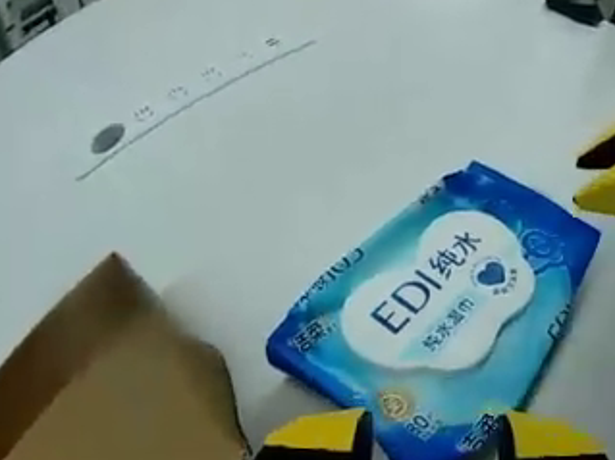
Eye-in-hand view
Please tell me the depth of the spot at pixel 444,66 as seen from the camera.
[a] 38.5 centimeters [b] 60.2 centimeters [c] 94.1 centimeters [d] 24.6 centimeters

a

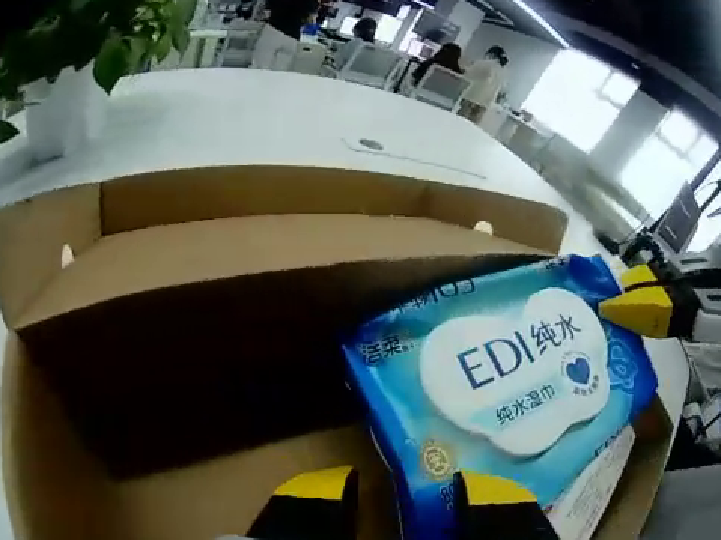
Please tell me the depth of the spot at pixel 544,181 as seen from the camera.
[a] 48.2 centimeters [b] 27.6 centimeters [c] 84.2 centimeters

c

